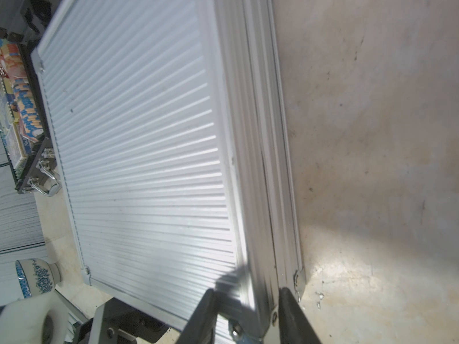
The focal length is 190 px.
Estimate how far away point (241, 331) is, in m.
0.083
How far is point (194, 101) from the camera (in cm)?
8.0
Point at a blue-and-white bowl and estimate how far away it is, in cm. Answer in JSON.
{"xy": [35, 277], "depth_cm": 42.8}
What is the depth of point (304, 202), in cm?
12.4
